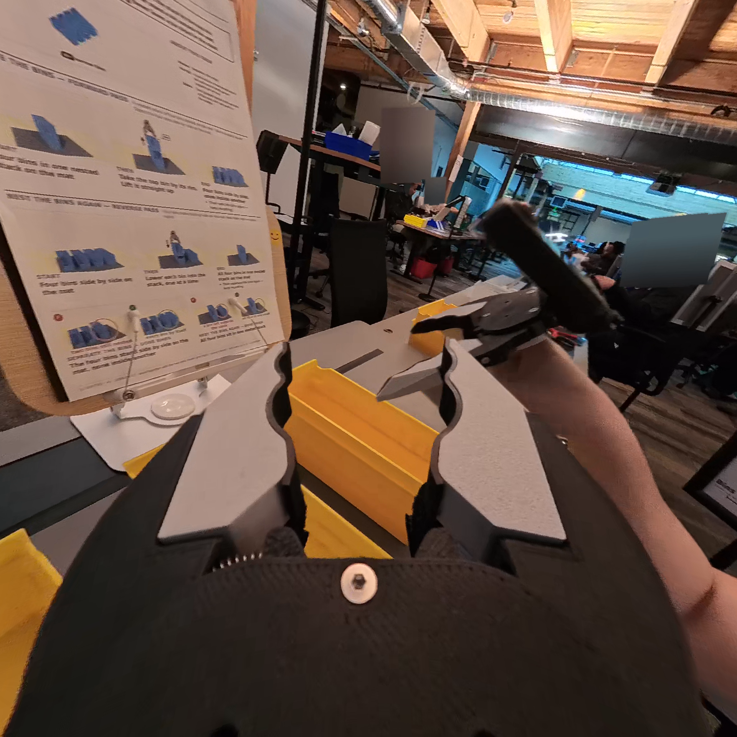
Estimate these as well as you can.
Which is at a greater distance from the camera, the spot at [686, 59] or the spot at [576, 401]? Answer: Farther: the spot at [686, 59]
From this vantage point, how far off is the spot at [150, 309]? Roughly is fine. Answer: I'd estimate 0.4 meters.
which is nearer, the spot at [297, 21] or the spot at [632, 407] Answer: Pretty sure it's the spot at [632, 407].
